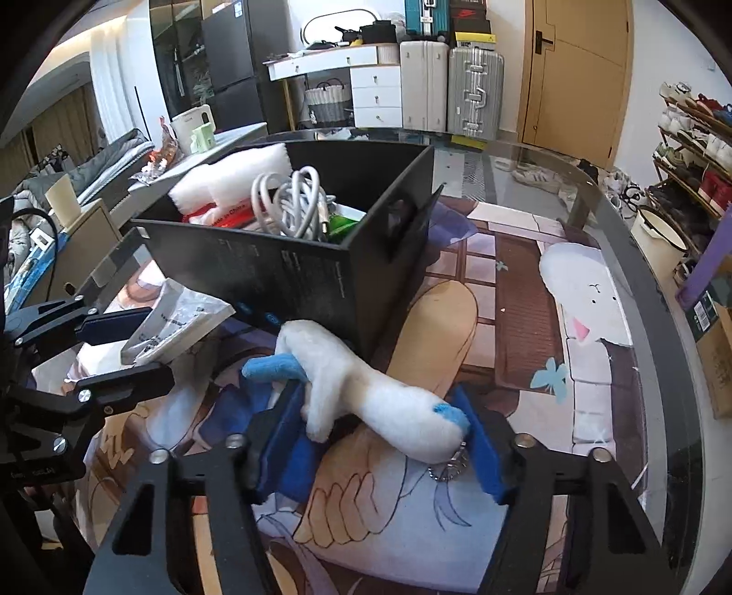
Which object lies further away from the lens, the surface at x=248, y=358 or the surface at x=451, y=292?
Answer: surface at x=451, y=292
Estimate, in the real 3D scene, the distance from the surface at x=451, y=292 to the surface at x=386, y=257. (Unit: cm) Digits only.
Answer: 6.7
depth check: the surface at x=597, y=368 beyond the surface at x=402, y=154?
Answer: No
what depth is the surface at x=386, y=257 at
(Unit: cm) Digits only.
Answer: 12.0
